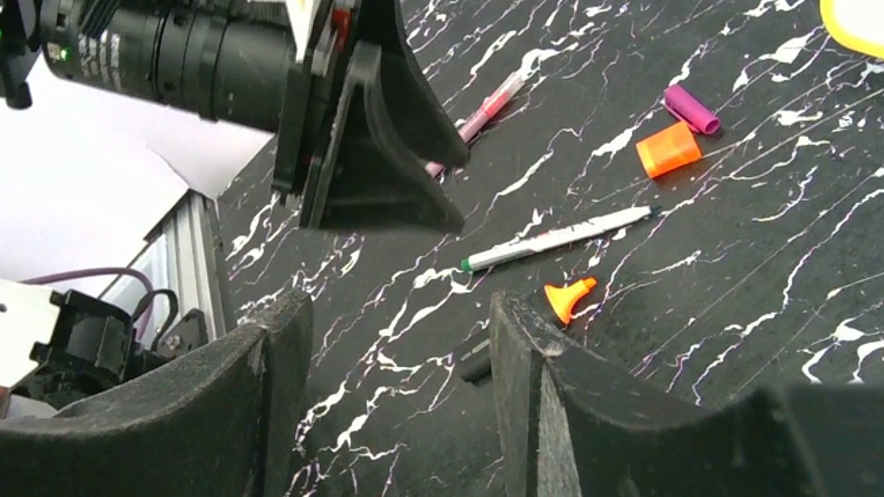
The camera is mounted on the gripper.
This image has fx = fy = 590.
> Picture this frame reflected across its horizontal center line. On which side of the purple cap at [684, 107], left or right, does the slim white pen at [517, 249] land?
Left
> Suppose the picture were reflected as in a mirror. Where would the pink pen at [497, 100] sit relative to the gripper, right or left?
Left
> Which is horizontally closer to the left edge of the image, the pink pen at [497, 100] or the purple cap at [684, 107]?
The pink pen
